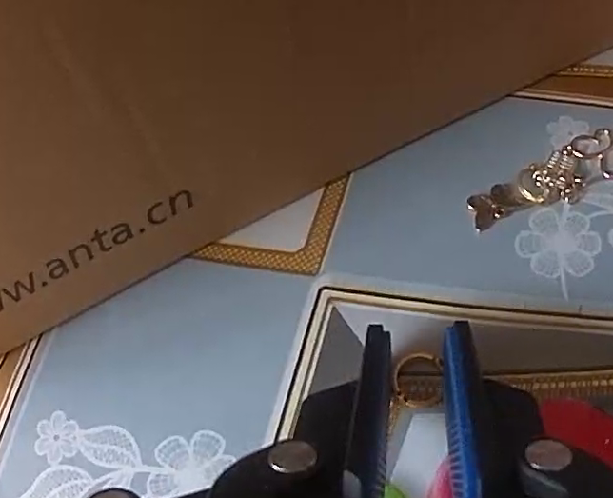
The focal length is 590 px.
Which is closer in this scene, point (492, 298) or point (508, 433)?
point (508, 433)

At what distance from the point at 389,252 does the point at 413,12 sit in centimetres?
6.0

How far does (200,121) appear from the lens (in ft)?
0.41

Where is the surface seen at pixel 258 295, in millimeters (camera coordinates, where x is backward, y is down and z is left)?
(-148, 12, 12)

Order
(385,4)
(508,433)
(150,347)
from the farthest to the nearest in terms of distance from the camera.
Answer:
(150,347) > (385,4) > (508,433)

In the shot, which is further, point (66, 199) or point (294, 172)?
point (294, 172)

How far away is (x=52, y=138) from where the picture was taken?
109mm

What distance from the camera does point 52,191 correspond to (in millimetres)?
119

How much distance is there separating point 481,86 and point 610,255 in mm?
61

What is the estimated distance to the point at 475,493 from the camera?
0.247ft

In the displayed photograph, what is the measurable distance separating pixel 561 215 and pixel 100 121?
0.376 ft

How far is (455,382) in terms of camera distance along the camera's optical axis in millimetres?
99

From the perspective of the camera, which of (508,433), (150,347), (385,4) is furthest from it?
(150,347)

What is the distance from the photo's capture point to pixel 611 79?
0.547ft

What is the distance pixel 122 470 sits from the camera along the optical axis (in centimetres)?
12.8

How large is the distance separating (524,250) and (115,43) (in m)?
0.11

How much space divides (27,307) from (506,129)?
0.14 m

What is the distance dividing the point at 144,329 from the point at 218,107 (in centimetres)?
6.2

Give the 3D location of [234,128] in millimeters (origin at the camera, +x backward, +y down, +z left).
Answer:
(-130, -27, 17)

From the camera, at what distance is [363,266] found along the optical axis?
14.6 centimetres

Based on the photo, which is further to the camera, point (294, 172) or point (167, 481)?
point (294, 172)

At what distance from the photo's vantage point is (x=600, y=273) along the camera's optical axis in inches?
5.18

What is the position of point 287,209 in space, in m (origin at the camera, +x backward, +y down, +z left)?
(-0.160, -0.011, 0.005)
